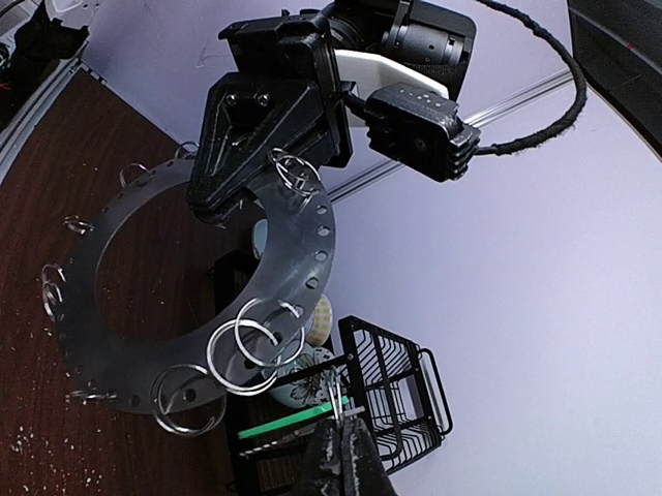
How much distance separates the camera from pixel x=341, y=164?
22.3 cm

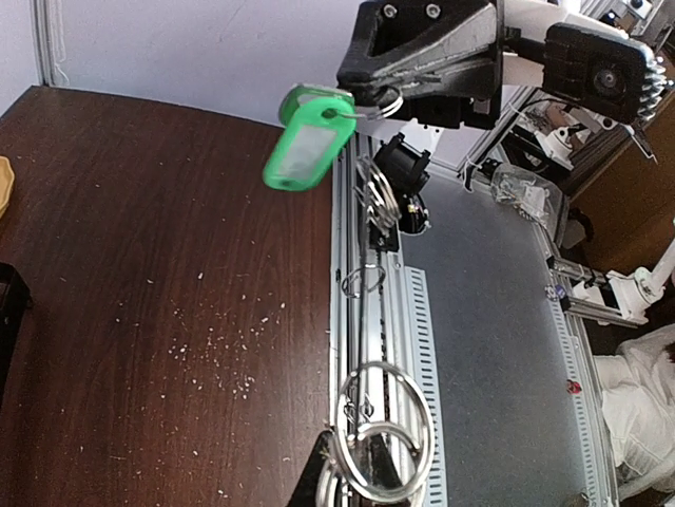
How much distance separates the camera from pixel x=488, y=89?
14.1 cm

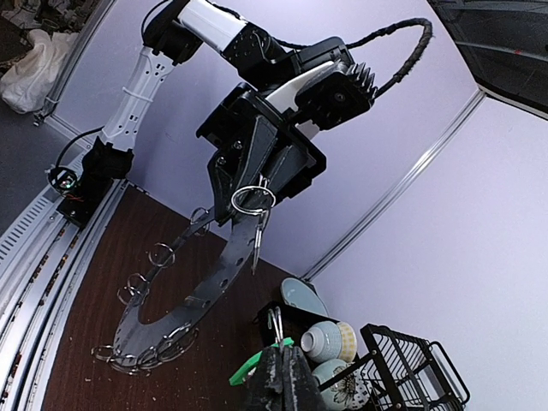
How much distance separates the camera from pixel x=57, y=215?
43.8 cm

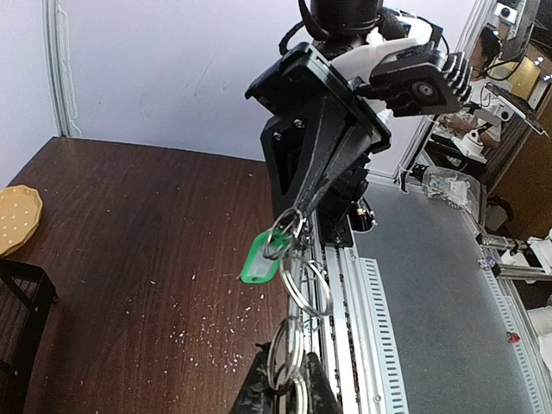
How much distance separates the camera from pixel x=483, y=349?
45.0 cm

